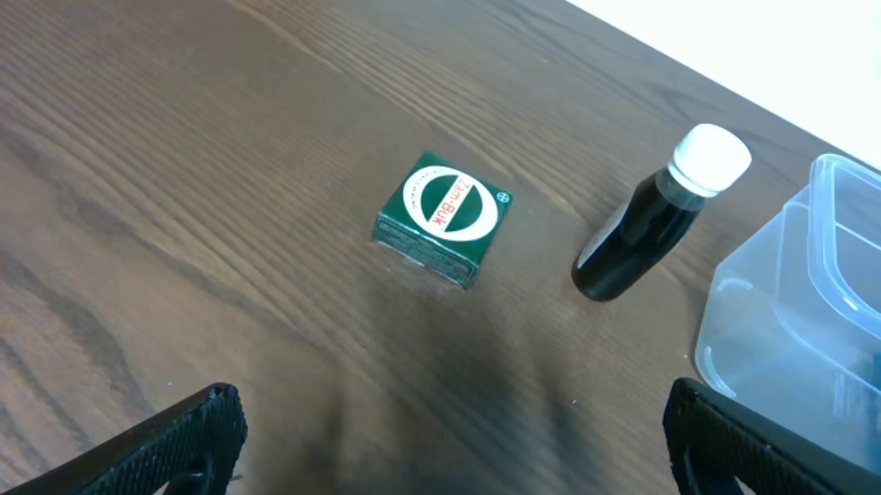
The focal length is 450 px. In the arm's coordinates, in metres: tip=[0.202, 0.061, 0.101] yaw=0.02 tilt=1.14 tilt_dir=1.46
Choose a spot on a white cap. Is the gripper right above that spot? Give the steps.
White cap: at (710, 160)
Spot straight below the gripper: below the image
Offset right in the image ≈ 0.128 m
Offset up in the image ≈ 0.125 m
Image right, in the arm's axes = (cos(yaw), sin(yaw)) = (cos(0.02), sin(0.02)) = (1.000, 0.020)
Image up, in the arm's axes = (-sin(yaw), cos(yaw)) = (-0.020, 1.000)
Move = offset right * image right + offset up * image up = 0.128 * (1.000, 0.020) + 0.125 * (-0.020, 1.000) = (0.126, 0.128) m
New position = tip + move = (0.202, 0.061) + (0.126, 0.128) = (0.328, 0.189) m
Length of the move = sqrt(0.126^2 + 0.128^2) = 0.180 m
Lined up (within 0.02 m)? 0.180 >= 0.02, so no
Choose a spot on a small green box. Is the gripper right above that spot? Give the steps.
Small green box: at (442, 215)
Spot straight below the gripper: below the image
Offset right in the image ≈ 0.023 m
Offset up in the image ≈ 0.137 m
Image right, in the arm's axes = (cos(yaw), sin(yaw)) = (cos(0.02), sin(0.02)) = (1.000, 0.020)
Image up, in the arm's axes = (-sin(yaw), cos(yaw)) = (-0.020, 1.000)
Move = offset right * image right + offset up * image up = 0.023 * (1.000, 0.020) + 0.137 * (-0.020, 1.000) = (0.020, 0.137) m
New position = tip + move = (0.202, 0.061) + (0.020, 0.137) = (0.222, 0.198) m
Length of the move = sqrt(0.020^2 + 0.137^2) = 0.138 m
Lined up (within 0.02 m)? 0.138 >= 0.02, so no
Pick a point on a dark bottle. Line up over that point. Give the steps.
Dark bottle: at (643, 228)
Spot straight below the gripper: below the image
Offset right in the image ≈ 0.122 m
Offset up in the image ≈ 0.121 m
Image right, in the arm's axes = (cos(yaw), sin(yaw)) = (cos(0.02), sin(0.02)) = (1.000, 0.020)
Image up, in the arm's axes = (-sin(yaw), cos(yaw)) = (-0.020, 1.000)
Move = offset right * image right + offset up * image up = 0.122 * (1.000, 0.020) + 0.121 * (-0.020, 1.000) = (0.120, 0.123) m
New position = tip + move = (0.202, 0.061) + (0.120, 0.123) = (0.322, 0.184) m
Length of the move = sqrt(0.120^2 + 0.123^2) = 0.172 m
Lined up before moving (within 0.02 m)? 0.172 >= 0.02, so no
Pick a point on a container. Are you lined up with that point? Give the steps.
Container: at (788, 352)
Spot straight below the gripper: below the image
Offset right in the image ≈ 0.198 m
Offset up in the image ≈ 0.066 m
Image right, in the arm's axes = (cos(yaw), sin(yaw)) = (cos(0.02), sin(0.02)) = (1.000, 0.020)
Image up, in the arm's axes = (-sin(yaw), cos(yaw)) = (-0.020, 1.000)
Move = offset right * image right + offset up * image up = 0.198 * (1.000, 0.020) + 0.066 * (-0.020, 1.000) = (0.197, 0.070) m
New position = tip + move = (0.202, 0.061) + (0.197, 0.070) = (0.399, 0.131) m
Length of the move = sqrt(0.197^2 + 0.070^2) = 0.209 m
Lined up (within 0.02 m)? 0.209 >= 0.02, so no
